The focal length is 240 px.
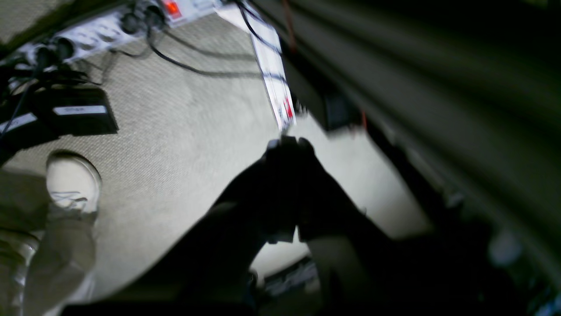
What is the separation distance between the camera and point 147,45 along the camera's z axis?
59.9 centimetres

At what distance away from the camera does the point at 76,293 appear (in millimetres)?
579

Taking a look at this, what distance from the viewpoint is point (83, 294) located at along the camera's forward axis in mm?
589

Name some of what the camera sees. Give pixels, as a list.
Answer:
- power strip [83,37]
